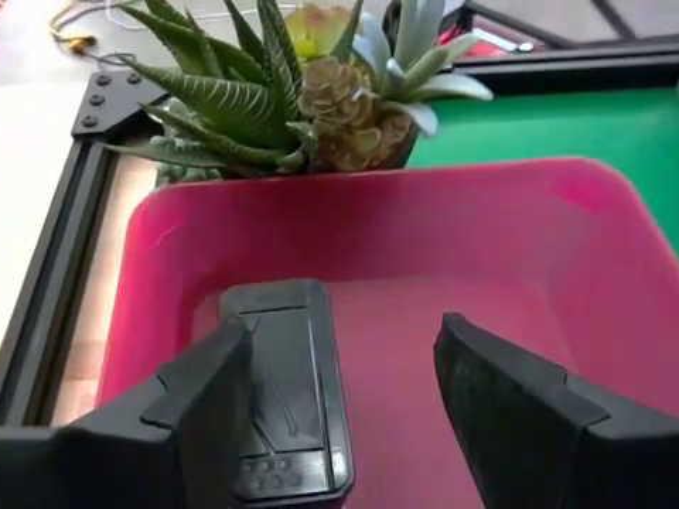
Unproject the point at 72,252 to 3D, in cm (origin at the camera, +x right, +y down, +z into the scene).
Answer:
(-13.9, -0.1, 22.6)

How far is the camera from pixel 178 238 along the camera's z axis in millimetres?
191

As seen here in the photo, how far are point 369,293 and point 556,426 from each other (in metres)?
0.167

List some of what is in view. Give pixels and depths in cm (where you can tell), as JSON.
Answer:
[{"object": "black rectangular box", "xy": [289, 382], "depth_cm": 11.7}, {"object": "potted succulent", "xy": [296, 85]}, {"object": "pink tray", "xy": [635, 255], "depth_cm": 18.1}]

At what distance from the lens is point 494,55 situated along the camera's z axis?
330 mm

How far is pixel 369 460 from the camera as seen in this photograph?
0.184 metres

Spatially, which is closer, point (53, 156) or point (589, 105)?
point (53, 156)

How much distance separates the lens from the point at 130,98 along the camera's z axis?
288mm

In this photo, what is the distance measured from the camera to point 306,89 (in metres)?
0.158

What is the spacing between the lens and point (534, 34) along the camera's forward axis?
1.209 meters

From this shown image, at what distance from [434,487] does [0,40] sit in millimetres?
2955

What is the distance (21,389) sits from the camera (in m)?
0.183

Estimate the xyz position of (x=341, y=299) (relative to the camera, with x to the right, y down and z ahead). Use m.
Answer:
(0.000, 0.022, 0.227)

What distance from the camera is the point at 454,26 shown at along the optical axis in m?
1.284

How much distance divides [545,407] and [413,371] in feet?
0.473

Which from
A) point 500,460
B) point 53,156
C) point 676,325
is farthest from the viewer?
point 53,156

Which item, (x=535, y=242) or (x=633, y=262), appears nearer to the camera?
(x=633, y=262)

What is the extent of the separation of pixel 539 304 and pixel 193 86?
18.4 centimetres
